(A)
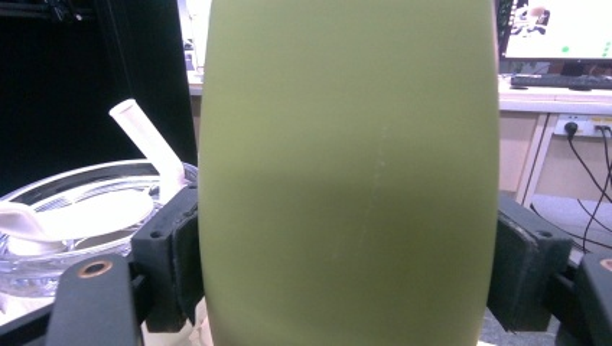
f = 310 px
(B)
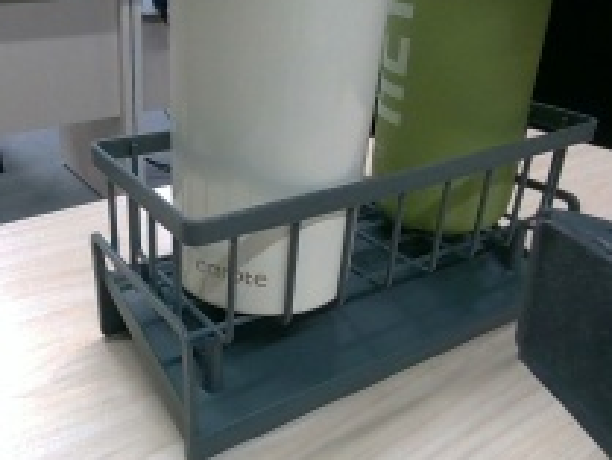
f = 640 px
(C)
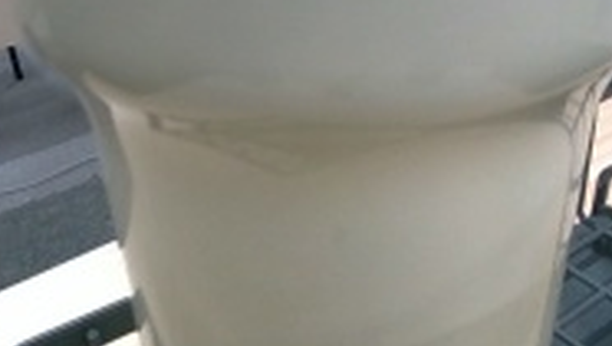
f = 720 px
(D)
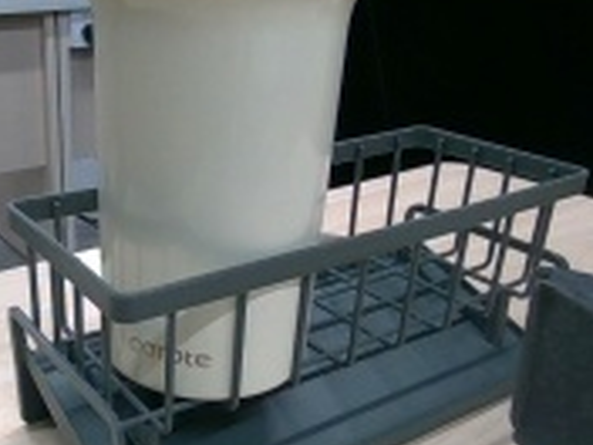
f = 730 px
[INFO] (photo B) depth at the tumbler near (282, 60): 209 mm
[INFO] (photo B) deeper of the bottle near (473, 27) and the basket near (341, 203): the bottle
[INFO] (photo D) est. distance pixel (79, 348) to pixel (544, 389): 178 mm
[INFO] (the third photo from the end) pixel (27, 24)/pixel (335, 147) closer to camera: pixel (335, 147)
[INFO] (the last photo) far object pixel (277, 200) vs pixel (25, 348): pixel (25, 348)
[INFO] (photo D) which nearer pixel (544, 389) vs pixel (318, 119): pixel (544, 389)
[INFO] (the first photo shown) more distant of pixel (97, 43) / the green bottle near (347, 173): pixel (97, 43)
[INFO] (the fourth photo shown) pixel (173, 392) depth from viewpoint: 233 mm
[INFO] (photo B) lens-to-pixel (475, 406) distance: 296 mm
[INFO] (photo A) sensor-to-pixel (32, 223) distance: 117 mm
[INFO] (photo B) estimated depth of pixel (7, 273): 354 mm
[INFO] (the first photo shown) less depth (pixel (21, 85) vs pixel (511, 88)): pixel (21, 85)
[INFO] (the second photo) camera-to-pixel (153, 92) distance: 1707 mm
